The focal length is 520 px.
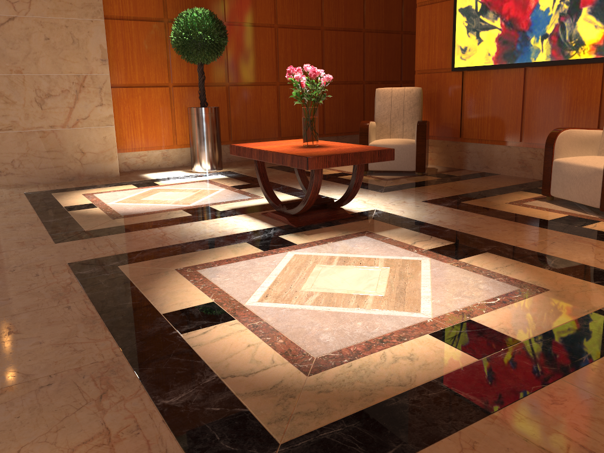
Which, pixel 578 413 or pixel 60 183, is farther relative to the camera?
pixel 60 183

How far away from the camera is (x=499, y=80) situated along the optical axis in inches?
219

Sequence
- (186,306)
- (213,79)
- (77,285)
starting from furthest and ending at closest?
(213,79) > (77,285) > (186,306)

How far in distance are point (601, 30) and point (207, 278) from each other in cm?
408

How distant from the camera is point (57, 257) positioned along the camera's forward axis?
3.13 metres

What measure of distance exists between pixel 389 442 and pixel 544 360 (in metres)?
0.73

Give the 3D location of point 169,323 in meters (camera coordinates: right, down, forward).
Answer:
(-0.55, 0.49, 2.18)

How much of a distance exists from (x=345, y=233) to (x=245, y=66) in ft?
14.7

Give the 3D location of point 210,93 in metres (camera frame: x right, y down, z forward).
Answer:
(-1.24, -1.52, 7.08)

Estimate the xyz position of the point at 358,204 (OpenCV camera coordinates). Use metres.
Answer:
(0.47, -0.01, 4.37)

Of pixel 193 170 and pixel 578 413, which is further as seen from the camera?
pixel 193 170

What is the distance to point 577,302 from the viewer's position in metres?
2.28

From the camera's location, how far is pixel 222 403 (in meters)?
1.61

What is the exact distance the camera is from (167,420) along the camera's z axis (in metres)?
1.53

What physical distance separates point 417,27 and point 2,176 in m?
5.09

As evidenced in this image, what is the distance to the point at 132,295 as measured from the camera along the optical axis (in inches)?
98.1

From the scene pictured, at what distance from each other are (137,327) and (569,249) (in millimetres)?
2417

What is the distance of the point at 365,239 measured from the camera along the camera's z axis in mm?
3339

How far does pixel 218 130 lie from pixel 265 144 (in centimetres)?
246

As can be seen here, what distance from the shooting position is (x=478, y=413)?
153cm

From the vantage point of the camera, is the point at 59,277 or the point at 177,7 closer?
the point at 59,277

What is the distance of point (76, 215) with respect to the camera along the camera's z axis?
424 centimetres

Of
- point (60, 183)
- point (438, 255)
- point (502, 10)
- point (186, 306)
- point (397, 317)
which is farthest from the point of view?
point (60, 183)
